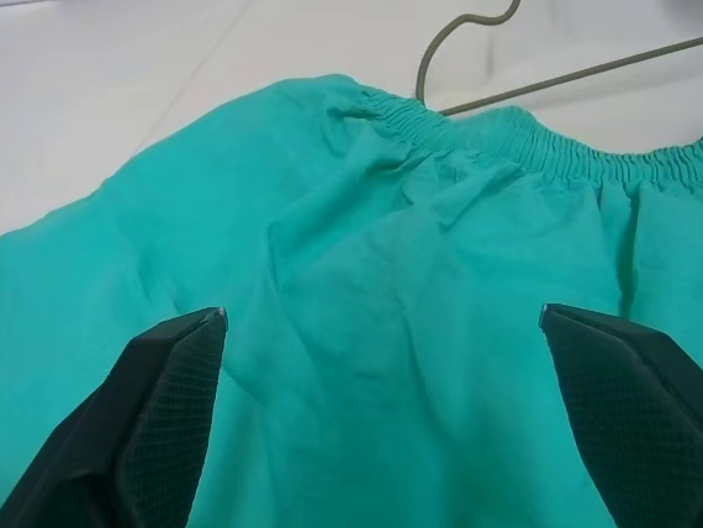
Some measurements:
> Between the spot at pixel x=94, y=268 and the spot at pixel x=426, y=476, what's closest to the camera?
the spot at pixel x=426, y=476
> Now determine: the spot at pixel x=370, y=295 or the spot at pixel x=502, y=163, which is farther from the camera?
the spot at pixel x=502, y=163
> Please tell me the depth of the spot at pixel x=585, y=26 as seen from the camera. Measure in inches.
12.9 inches
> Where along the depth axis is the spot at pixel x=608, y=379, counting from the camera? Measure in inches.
3.1 inches
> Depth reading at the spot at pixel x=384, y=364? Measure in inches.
6.9 inches
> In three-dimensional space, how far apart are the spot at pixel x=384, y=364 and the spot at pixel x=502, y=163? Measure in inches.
4.6 inches
